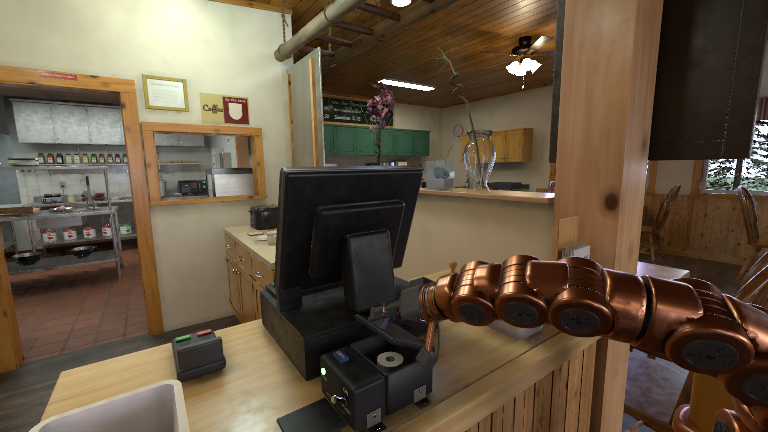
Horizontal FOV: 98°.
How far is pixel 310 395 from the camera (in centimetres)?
68.5

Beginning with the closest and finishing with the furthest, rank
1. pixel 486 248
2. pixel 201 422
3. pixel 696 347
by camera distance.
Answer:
pixel 696 347 → pixel 201 422 → pixel 486 248

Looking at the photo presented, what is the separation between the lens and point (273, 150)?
3.26 meters

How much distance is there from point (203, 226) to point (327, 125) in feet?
13.13

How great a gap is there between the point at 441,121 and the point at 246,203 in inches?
261.37

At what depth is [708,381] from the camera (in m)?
0.66

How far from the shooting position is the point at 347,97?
7.07 m

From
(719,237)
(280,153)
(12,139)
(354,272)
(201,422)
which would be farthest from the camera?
(12,139)

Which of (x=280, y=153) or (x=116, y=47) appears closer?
(x=116, y=47)

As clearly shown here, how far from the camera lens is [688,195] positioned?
4.86 m

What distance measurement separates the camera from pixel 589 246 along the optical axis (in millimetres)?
1021

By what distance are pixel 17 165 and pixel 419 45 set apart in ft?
15.81

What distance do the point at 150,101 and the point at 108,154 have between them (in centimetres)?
446.2

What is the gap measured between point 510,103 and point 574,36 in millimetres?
6607

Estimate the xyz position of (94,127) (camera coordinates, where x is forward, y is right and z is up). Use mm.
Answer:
(5661, -4918, 1503)

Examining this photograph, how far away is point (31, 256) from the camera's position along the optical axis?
397.8cm

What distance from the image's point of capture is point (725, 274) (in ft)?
13.59

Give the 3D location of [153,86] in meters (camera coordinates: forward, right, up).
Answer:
(2.652, -1.834, 1.030)

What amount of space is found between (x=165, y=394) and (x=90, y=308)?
12.851 feet

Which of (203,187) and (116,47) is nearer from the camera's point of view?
(116,47)

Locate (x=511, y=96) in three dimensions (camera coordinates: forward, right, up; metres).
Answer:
(7.019, 2.685, 2.517)

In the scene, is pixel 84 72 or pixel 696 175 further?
pixel 696 175

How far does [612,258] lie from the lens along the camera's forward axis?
1.02 m
